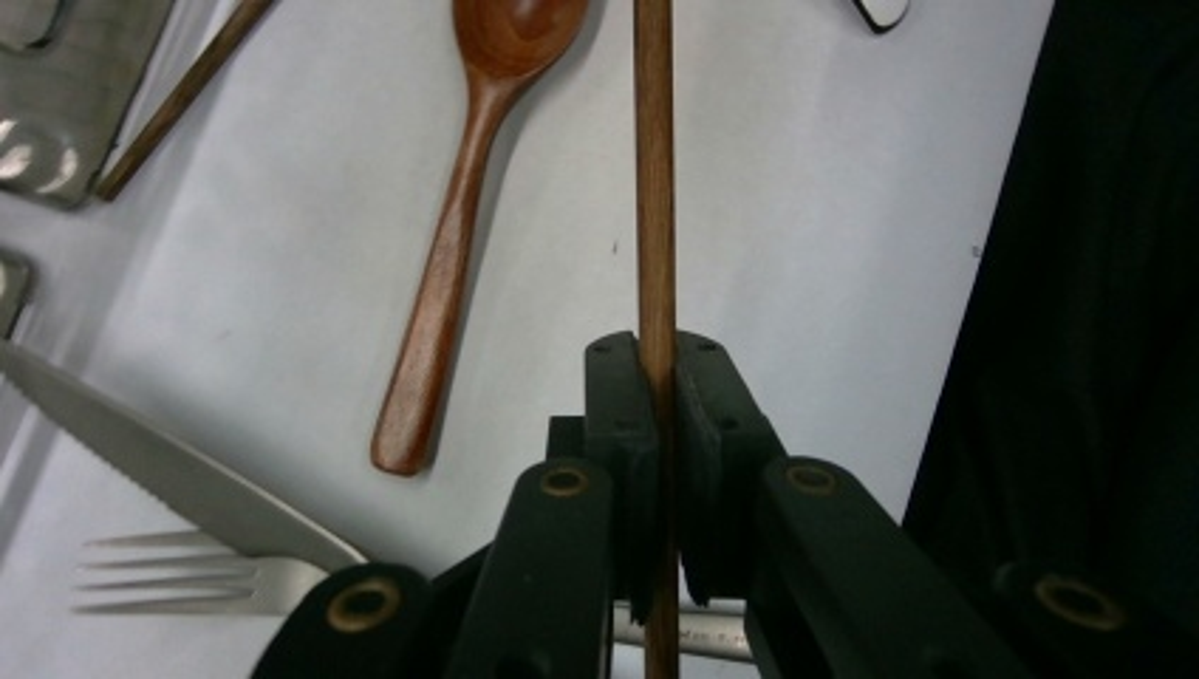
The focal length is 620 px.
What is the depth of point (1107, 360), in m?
0.214
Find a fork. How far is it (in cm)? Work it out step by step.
Location: (210, 581)
Endpoints: (199, 611), (200, 532)
Span in the image = √((200 − 199)² + (611 − 532)²) = 79 px
True span ≈ 2.1 cm
Depth = focal length × true span ÷ span in the image = 620 × 2.1 ÷ 79 = 16.5 cm
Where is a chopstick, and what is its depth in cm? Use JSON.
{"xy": [210, 63], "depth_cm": 19.1}
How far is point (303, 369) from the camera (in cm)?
18.2
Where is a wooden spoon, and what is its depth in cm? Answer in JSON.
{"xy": [518, 35], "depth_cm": 17.6}
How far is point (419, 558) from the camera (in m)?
0.175
